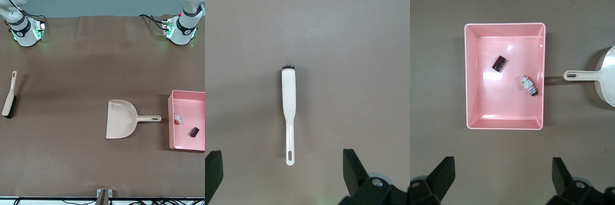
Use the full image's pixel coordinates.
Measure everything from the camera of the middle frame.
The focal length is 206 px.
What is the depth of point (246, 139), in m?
0.66
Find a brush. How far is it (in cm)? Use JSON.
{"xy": [289, 110], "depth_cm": 60.4}
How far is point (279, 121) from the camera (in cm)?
65.0
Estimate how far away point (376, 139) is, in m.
0.67
